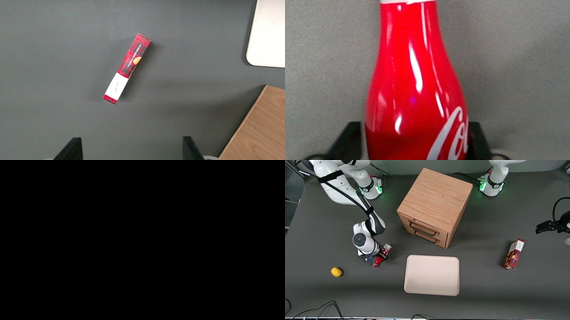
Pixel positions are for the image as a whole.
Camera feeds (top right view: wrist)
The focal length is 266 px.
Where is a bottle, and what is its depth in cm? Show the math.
Pixel: (413, 76)
Opposite edges: (370, 86), (457, 76)
Size in pixels = √((457 - 370)² + (86 - 76)²) = 88 px
Real size ≈ 4.2 cm
Depth = focal length · real size / size in pixels = 266 · 4.2 / 88 = 12.7 cm
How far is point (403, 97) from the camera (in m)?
0.117
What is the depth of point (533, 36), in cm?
15.9
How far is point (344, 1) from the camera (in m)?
0.154
